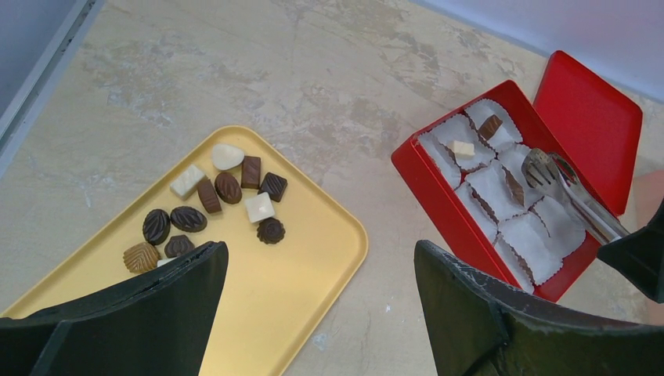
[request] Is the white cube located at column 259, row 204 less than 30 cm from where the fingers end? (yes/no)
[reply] yes
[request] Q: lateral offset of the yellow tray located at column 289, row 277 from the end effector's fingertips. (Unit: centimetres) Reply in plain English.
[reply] The lateral move that lines the hand up with the yellow tray located at column 289, row 277 is 4.3 cm to the left.
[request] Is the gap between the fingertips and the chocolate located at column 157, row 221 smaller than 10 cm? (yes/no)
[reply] no
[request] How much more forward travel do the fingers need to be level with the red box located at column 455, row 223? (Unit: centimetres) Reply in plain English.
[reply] For the fingertips to be even with the red box located at column 455, row 223, the arm must advance 15.6 cm.
